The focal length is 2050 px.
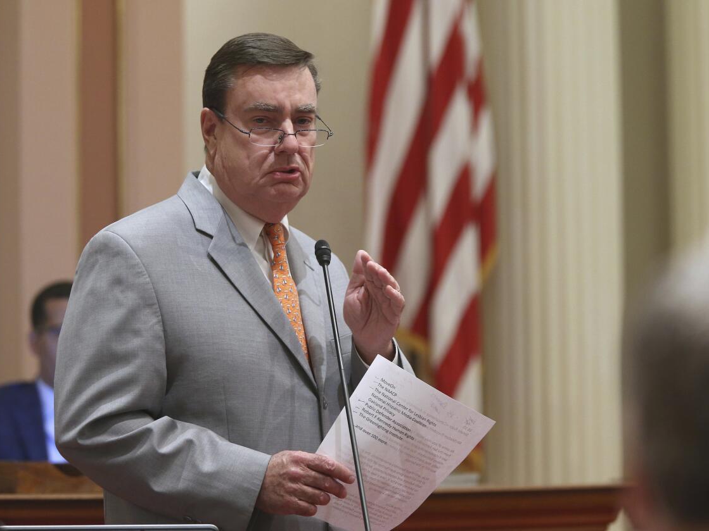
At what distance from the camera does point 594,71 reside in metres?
10.4

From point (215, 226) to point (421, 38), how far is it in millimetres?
5815

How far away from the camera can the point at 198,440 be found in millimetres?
4144

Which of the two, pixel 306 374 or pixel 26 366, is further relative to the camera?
pixel 26 366

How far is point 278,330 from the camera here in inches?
178

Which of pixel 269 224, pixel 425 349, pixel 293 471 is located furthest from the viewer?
pixel 425 349

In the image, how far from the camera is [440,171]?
1028cm

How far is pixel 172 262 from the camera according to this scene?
176 inches

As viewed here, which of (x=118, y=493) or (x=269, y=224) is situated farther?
(x=269, y=224)

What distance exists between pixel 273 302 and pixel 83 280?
1.49ft

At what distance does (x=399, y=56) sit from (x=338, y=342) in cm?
619

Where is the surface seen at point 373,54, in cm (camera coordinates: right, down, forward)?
(10, -108, 1048)

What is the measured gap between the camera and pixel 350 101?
36.8 feet

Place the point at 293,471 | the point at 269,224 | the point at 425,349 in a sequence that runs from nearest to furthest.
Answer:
the point at 293,471
the point at 269,224
the point at 425,349

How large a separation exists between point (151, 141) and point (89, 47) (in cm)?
58

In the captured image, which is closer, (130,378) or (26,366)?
(130,378)

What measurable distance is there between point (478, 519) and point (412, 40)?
14.2 ft

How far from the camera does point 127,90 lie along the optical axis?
10.6 meters

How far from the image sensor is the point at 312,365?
15.2 ft

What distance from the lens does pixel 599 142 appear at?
410 inches

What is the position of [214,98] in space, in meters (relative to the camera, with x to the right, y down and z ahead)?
(-0.34, -0.40, 4.91)

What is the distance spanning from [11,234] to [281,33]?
1.90 meters

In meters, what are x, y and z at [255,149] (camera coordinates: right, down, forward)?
(-0.23, -0.27, 4.74)
